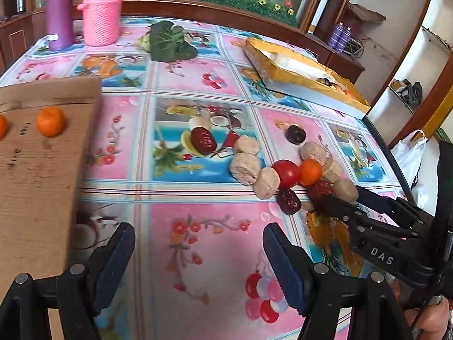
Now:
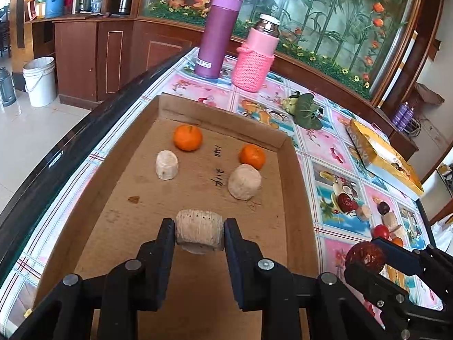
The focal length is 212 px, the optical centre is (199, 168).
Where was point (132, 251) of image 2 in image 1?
out of view
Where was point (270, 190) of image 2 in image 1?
[70, 153]
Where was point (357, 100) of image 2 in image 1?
[282, 28]
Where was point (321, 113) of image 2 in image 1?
[205, 42]
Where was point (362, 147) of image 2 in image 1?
[259, 64]
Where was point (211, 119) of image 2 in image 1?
[24, 96]
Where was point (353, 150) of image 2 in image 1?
[250, 72]
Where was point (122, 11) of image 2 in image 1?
[20, 10]
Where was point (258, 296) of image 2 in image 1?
on the gripper
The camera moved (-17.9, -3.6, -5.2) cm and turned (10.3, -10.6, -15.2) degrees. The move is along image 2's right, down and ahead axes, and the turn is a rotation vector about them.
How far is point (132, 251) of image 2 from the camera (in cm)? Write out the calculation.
Same point in image 1: out of view, so can't triangulate
Depth ≈ 16.5 cm
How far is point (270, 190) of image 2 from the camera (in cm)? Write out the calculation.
Same point in image 1: (70, 153)
Lens distortion: too large to triangulate
Depth ≈ 25.6 cm
